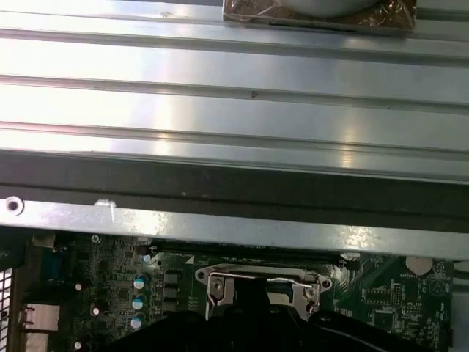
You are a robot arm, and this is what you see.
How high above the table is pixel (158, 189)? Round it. Its height is 17 cm.
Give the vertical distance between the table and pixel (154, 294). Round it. It's 2 cm up.
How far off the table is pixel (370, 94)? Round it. It's 0 cm up.
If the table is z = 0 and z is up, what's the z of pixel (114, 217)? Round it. Its height is 17 cm.
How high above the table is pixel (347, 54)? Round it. Its height is 0 cm.
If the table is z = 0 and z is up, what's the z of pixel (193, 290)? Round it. Its height is 2 cm.
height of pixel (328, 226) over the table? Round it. Its height is 17 cm.
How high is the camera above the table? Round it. It's 24 cm up.
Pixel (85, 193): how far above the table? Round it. It's 17 cm up.
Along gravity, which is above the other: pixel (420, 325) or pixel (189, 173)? Pixel (189, 173) is higher.
